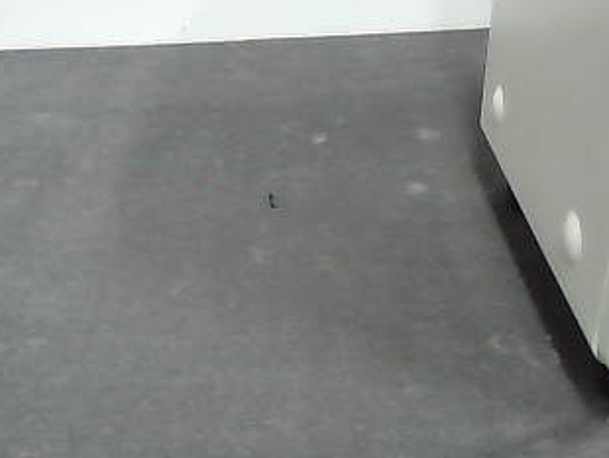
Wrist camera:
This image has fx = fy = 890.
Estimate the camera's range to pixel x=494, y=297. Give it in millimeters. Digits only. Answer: 382
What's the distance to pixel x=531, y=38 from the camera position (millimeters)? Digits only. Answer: 369
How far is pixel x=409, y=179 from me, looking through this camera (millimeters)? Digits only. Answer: 481
